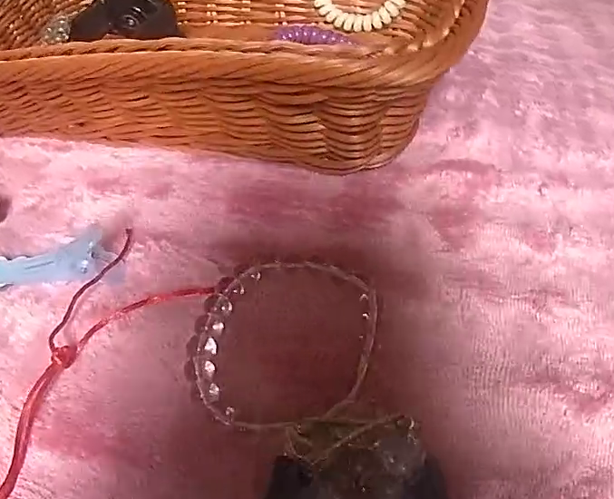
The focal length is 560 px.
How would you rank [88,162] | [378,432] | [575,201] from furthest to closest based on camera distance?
1. [88,162]
2. [575,201]
3. [378,432]

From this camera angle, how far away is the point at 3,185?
0.765ft

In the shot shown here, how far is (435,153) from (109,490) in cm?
17.2

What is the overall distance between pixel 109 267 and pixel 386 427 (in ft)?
0.352

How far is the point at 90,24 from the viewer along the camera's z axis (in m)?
0.276

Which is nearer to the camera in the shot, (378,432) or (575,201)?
(378,432)

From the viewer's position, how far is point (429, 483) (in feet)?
0.336

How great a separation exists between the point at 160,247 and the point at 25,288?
5.1cm

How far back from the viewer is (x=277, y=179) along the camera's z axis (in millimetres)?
213

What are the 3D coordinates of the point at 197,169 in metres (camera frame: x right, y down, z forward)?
(-0.044, -0.033, 0.223)

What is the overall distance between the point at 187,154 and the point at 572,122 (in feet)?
0.576

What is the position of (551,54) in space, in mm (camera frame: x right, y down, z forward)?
(143, -123, 302)

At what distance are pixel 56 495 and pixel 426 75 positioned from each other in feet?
0.501

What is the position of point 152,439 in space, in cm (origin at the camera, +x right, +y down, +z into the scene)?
(-4.0, 4.7, 13.3)

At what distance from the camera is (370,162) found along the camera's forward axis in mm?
213

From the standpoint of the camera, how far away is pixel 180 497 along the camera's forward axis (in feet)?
0.396

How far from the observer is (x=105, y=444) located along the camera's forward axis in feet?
0.436

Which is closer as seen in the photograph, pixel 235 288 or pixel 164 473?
pixel 164 473

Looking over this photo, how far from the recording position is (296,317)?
0.160 m

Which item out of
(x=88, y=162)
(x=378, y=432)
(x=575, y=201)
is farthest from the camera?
(x=88, y=162)

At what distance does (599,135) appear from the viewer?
23.2 centimetres

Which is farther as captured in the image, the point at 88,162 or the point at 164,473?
the point at 88,162

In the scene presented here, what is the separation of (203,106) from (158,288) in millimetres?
74
